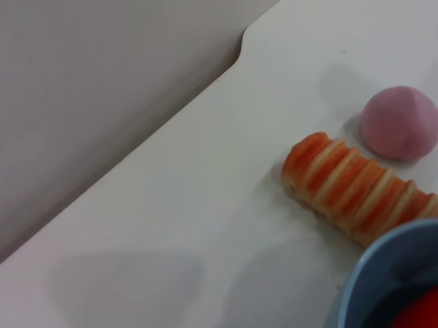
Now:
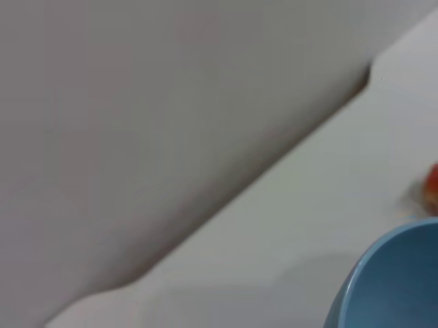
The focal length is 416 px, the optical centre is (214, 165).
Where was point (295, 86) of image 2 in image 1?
[157, 59]
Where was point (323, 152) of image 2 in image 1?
[190, 132]
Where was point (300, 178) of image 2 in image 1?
[165, 161]
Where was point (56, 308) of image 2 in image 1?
out of view
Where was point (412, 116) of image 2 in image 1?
[280, 94]
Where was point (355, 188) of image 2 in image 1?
[220, 171]
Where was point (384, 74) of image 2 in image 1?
[256, 48]
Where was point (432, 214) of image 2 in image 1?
[292, 197]
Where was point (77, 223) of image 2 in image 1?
out of view
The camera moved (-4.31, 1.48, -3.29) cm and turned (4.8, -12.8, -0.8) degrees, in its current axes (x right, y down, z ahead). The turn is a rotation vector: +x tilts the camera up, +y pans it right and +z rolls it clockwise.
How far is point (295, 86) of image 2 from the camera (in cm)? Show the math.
Match in image 1: (157, 59)
Lens distortion: small
With the camera's turn undone = (157, 59) rotated by (-4.8, 12.8, 0.8) degrees = (252, 96)
Parallax in x = 252 - 295 = -43 px
Pixels from centre = 252 - 214 = 38 px
Depth = (focal length × move right - pixels from centre × move ahead) / parallax = (416 × (-4.31) - 38 × (-3.29)) / (-43) = (-1792.96 - (-125.02)) / (-43) = -1667.94 / (-43) = 38.8 cm
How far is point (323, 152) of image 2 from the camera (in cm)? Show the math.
Match in image 1: (190, 132)
Lens distortion: small
With the camera's turn undone = (190, 132) rotated by (-4.8, 12.8, 0.8) degrees = (284, 167)
Parallax in x = 284 - 323 = -39 px
Pixels from centre = 284 - 214 = 70 px
Depth = (focal length × move right - pixels from centre × move ahead) / parallax = (416 × (-4.31) - 70 × (-3.29)) / (-39) = (-1792.96 - (-230.3)) / (-39) = -1562.66 / (-39) = 40.1 cm
